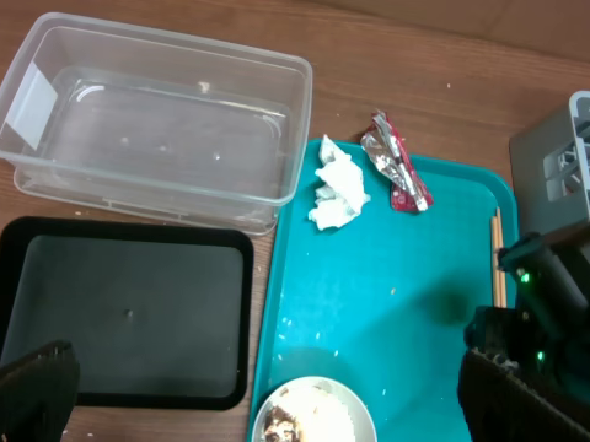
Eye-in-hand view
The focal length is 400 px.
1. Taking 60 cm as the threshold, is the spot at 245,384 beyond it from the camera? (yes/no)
No
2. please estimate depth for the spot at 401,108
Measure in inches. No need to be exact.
23 in
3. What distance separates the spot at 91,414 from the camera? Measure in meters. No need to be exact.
0.39 m
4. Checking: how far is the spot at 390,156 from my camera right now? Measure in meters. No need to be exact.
0.50 m
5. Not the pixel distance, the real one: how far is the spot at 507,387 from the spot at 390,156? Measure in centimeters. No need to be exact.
44 cm
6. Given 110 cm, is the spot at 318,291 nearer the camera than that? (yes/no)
Yes
